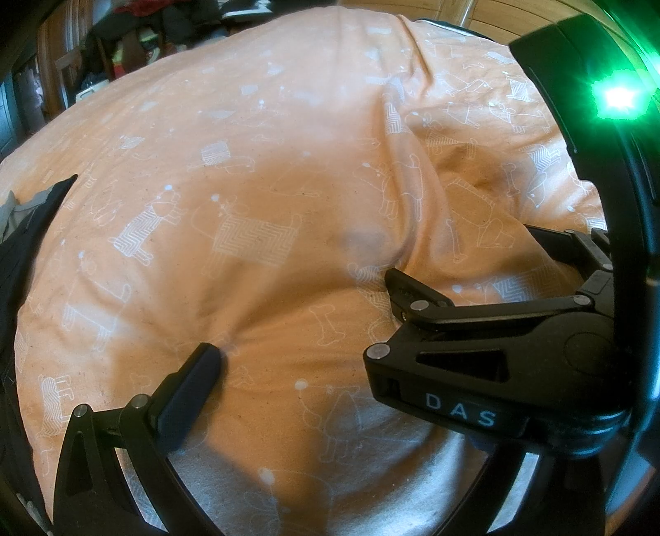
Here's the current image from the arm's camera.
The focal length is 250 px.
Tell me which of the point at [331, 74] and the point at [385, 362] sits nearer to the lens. the point at [385, 362]
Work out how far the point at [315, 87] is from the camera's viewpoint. approx. 19 cm
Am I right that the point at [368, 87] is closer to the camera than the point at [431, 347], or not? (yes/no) no
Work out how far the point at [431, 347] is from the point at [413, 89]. approx. 24 cm
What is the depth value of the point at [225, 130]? approx. 15 cm
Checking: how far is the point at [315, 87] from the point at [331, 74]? approx. 3 cm
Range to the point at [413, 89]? approx. 18 cm
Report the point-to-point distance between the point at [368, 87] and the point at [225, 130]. approx. 13 cm
